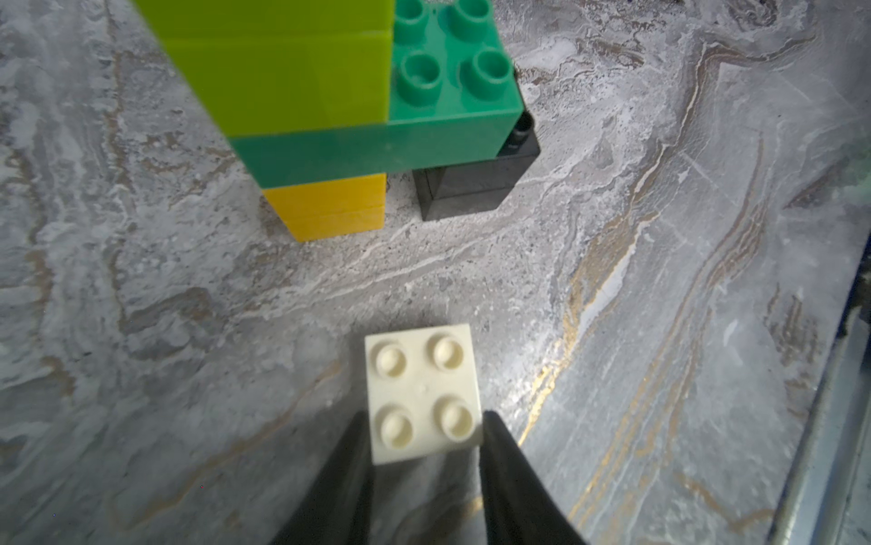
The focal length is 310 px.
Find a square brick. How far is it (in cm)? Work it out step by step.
Position in the image: (422, 392)
Endpoints: (367, 400), (478, 387)
Size in the image = sqrt((478 - 367)^2 + (400 - 387)^2) = 112 px
True size ≈ 3.2 cm
Depth = focal length * true size / size in the image = 310 * 3.2 / 112 = 8.9 cm
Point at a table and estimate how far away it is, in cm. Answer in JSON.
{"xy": [140, 330], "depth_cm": 9.3}
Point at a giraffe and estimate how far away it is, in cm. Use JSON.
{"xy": [306, 80], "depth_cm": 4.8}
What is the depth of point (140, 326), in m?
0.094
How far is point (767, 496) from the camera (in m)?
0.118
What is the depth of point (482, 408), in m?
0.106
